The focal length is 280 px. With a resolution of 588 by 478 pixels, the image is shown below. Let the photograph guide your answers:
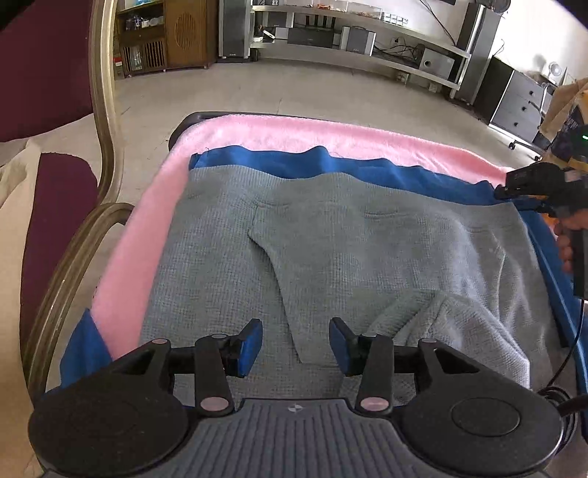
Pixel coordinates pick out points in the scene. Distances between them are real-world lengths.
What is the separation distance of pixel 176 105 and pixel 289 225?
139.1cm

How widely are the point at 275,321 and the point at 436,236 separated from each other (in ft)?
0.586

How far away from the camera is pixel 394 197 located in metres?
0.271

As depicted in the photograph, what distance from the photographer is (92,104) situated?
0.706 feet

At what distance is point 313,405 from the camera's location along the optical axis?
0.198 ft

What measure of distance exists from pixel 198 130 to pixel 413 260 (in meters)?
0.323

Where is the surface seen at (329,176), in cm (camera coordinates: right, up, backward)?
(3.4, 8.5, -27.2)

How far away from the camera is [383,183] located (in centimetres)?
29.2

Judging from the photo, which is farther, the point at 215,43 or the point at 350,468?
the point at 215,43

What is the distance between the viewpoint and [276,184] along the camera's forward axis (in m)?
0.264

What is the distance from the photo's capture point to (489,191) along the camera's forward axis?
12.38 inches

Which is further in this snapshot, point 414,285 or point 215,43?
point 215,43

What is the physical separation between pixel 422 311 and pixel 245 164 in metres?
0.229

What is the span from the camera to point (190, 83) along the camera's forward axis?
54.35 inches

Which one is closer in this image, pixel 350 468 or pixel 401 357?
pixel 350 468

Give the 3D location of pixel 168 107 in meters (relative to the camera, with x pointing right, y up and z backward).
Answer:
(-0.686, 0.812, -1.182)

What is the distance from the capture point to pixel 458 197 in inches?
11.90
